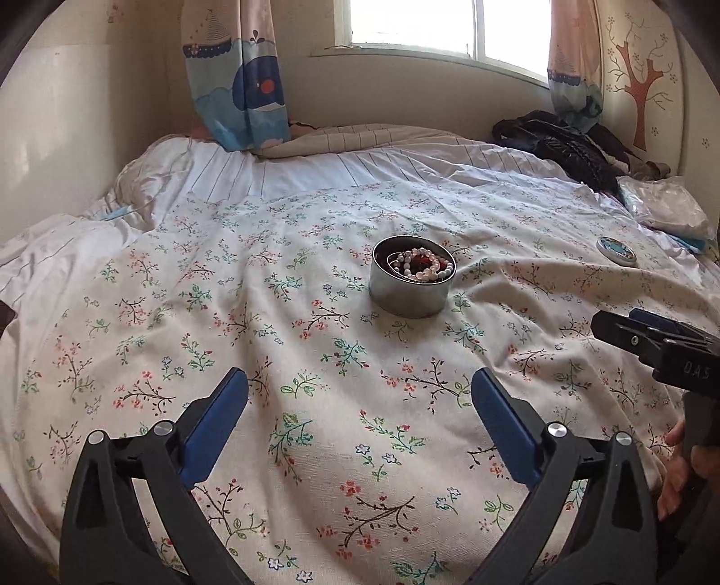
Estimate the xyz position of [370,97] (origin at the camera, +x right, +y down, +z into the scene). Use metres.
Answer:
(0.054, -0.805, 0.938)

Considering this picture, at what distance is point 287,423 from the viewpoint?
0.172m

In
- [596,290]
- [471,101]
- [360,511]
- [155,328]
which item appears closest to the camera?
[360,511]

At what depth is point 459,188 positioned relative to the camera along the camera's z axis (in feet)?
1.983

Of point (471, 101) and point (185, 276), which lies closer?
point (185, 276)

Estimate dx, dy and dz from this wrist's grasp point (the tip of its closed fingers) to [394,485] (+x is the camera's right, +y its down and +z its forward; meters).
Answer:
(0.023, 0.082, 0.007)

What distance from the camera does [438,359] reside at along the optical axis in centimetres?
24.8

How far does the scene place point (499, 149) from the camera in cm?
77.2

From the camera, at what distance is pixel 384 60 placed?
0.846m

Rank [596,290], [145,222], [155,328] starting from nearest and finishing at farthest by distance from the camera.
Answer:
1. [155,328]
2. [596,290]
3. [145,222]

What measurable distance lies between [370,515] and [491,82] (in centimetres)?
149.0

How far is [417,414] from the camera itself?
206mm

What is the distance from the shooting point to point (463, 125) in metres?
1.026

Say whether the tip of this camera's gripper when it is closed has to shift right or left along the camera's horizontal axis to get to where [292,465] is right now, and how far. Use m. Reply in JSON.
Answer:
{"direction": "left", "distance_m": 0.042}

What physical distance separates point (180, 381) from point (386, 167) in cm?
72.6

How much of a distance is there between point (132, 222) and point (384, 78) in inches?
41.49

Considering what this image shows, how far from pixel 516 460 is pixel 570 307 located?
316 mm

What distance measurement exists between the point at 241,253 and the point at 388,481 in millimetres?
391

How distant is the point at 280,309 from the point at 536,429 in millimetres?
272

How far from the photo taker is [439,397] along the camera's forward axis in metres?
0.217

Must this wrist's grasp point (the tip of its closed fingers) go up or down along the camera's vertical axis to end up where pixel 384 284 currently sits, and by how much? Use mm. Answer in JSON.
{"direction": "up", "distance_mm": 45}

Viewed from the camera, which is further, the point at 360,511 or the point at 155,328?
the point at 155,328

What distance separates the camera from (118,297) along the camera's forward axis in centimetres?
26.6

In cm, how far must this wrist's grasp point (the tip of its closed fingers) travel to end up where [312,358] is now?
12.8

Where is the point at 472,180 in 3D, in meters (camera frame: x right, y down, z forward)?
(0.307, -0.303, 0.656)

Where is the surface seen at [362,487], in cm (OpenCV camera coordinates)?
(0.3, 11.5, 13.6)

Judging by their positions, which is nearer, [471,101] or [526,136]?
[526,136]
